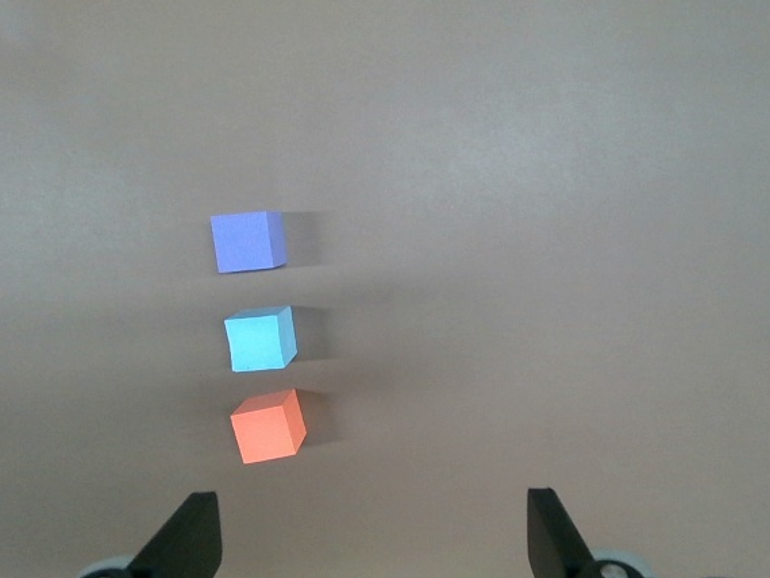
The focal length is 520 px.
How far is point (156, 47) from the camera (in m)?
0.573
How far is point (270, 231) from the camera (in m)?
0.557
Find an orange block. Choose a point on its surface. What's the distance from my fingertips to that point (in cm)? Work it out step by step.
Where the fingertips would meet: pixel (374, 499), depth ≈ 16.4 cm
Orange block: pixel (268, 424), depth ≈ 58.6 cm
Forward = object depth − fingertip depth = 58.6 − 16.4 = 42.2 cm
Right of the fingertips ≈ -14.7 cm
Down from the fingertips ≈ 7.0 cm
Distance = √(forward² + right² + down²) = √(42.2² + (-14.7)² + 7.0²) = 45.2 cm
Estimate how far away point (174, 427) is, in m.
0.654
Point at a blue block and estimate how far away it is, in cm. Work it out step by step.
Pixel: (247, 238)
Opposite edges: (246, 214), (251, 269)
Span in pixels = √((251 − 246)² + (269 − 214)²) = 55 px
Actual span ≈ 5.8 cm
Depth = focal length × actual span ÷ span in pixels = 520 × 5.8 ÷ 55 = 54.8 cm
